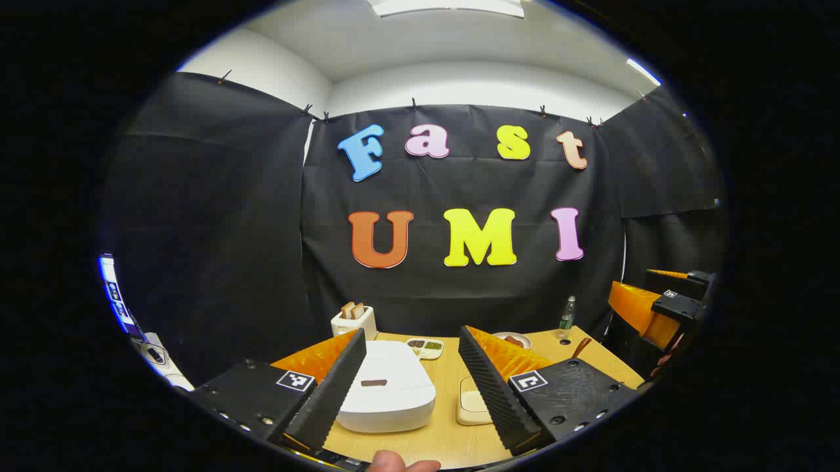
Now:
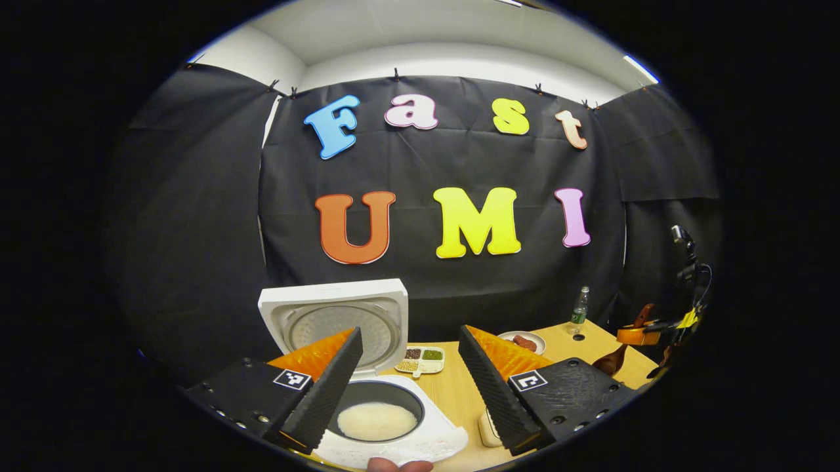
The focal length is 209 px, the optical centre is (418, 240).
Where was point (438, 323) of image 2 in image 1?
[442, 320]
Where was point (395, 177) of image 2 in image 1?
[413, 198]
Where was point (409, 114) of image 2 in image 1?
[425, 144]
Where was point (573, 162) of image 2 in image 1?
[572, 182]
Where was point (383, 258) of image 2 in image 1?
[401, 264]
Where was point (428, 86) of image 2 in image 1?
[441, 115]
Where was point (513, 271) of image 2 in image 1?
[509, 279]
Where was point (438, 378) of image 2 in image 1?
[435, 363]
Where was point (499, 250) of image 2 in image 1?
[497, 261]
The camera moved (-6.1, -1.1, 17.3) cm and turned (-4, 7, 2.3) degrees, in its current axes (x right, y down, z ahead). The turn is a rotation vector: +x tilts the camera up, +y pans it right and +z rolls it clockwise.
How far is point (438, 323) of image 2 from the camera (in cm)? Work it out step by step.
Same point in image 1: (442, 320)
Lens distortion: too large to triangulate
Depth ≈ 74.0 cm
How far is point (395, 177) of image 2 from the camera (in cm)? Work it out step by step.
Same point in image 1: (413, 198)
Lens distortion: too large to triangulate
Depth ≈ 74.5 cm
